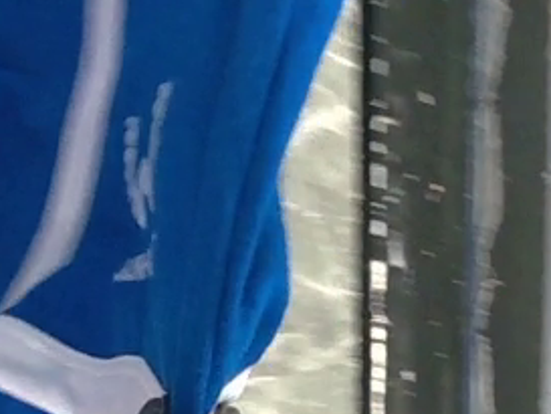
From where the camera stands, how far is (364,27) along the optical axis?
35.6 cm

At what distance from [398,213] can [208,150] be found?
0.752 ft

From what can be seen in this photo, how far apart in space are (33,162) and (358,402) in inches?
7.01

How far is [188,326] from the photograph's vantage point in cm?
14.1

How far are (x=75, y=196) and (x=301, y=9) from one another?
121 millimetres

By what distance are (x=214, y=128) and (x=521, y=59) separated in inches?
11.53

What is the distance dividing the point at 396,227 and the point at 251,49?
8.96 inches

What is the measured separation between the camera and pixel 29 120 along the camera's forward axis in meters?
0.26

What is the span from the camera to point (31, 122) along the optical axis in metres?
0.26

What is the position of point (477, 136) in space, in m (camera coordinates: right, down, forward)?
(0.089, -0.030, 0.397)

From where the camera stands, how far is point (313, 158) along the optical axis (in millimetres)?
340

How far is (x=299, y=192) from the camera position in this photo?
13.26 inches

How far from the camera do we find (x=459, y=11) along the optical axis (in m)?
0.39

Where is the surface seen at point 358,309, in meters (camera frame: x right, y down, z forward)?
(0.034, 0.043, 0.361)

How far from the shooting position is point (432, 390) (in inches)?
15.34

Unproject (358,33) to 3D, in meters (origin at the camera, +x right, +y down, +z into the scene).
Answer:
(0.032, -0.067, 0.354)

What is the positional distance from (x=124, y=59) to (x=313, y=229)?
0.369 feet

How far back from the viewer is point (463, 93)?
0.39m
